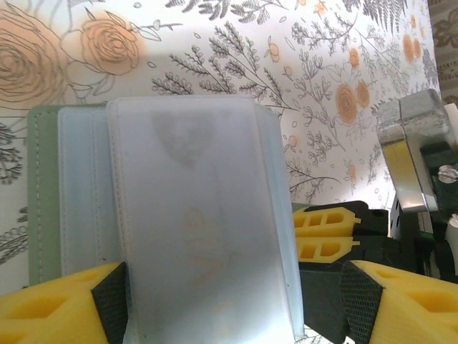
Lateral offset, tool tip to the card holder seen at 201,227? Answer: I'd say 1.3 cm to the left.
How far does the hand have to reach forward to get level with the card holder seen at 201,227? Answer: Around 1.2 cm to go.
